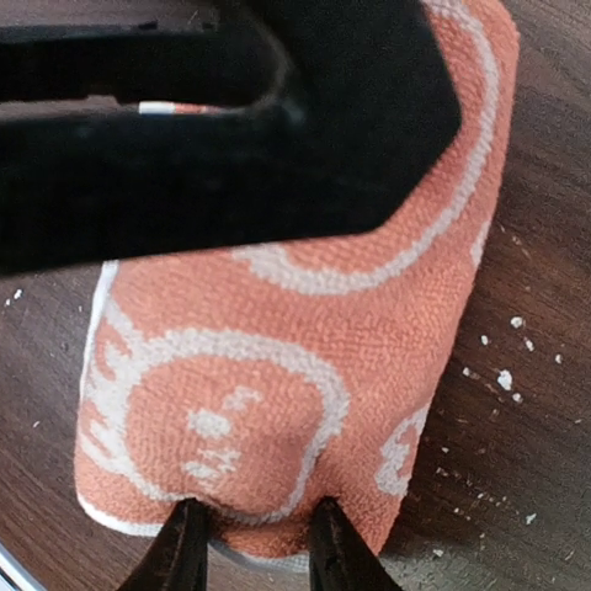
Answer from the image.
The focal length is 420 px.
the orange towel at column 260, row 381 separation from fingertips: 4.7 centimeters
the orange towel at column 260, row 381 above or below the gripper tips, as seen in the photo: above
